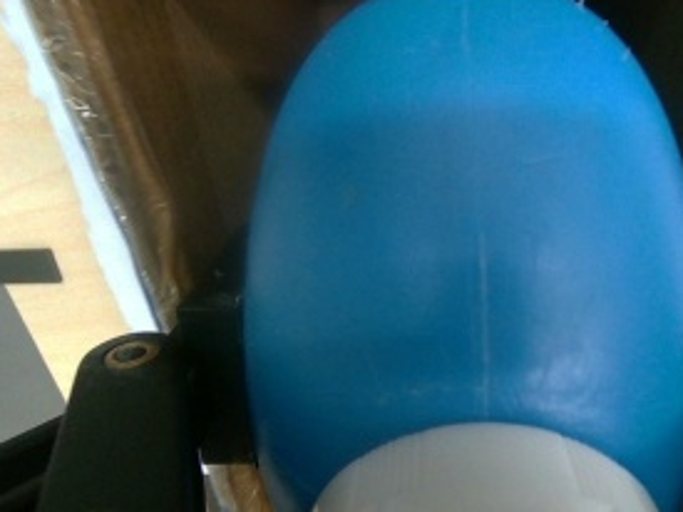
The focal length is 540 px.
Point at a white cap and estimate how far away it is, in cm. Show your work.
Position in the image: (465, 475)
Endpoints: (334, 477), (634, 477)
Span in pixels = 634 − 334 = 300 px
Physical span ≈ 3.2 cm
Distance = focal length × physical span / span in pixels = 540 × 3.2 / 300 = 5.8 cm
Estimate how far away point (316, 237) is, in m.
0.068
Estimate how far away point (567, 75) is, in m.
0.069
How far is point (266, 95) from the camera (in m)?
0.125
